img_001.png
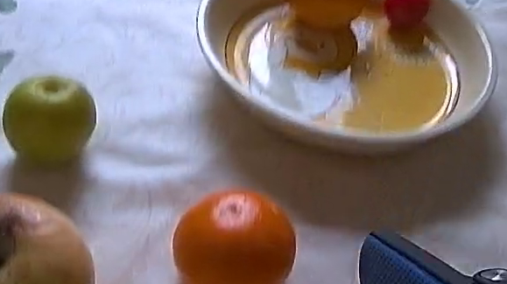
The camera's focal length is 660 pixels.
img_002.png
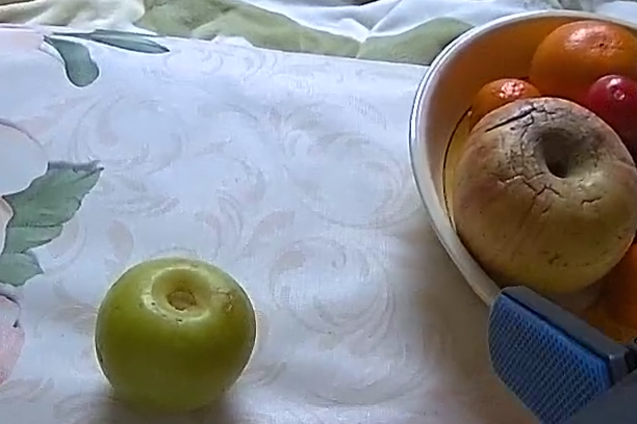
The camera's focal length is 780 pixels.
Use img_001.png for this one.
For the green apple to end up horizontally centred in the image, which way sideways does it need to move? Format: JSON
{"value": "right"}
